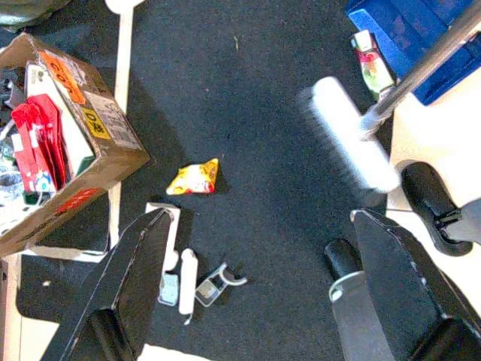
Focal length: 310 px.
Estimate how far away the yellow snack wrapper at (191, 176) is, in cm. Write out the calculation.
Physical size ≈ 6.2 cm
Endpoints: (191, 165), (193, 193)
Size in the image = √((193 - 191)² + (193 - 165)²) = 28 px
Depth = focal length · physical size / size in the image = 310 · 6.2 / 28 = 68.6 cm
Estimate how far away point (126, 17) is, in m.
0.750
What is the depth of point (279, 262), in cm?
67.4
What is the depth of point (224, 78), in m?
0.696
